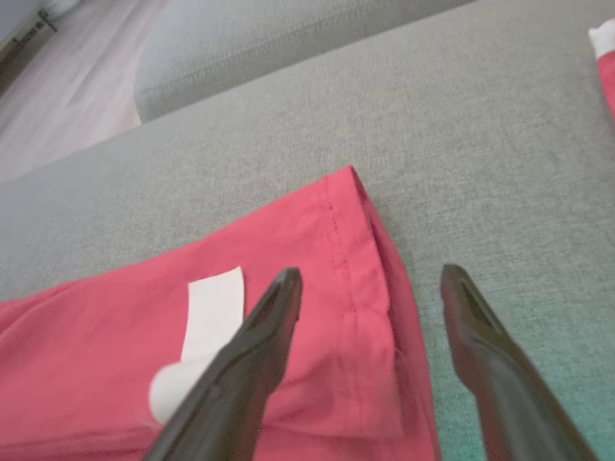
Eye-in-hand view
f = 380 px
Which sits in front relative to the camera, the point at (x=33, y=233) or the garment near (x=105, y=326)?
garment near (x=105, y=326)
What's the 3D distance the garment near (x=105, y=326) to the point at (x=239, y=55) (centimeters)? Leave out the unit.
37
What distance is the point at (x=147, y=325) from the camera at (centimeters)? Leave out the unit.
16
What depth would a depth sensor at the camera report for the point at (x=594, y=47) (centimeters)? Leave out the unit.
15
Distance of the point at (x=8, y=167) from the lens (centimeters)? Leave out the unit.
159
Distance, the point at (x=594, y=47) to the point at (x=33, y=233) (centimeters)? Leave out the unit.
36
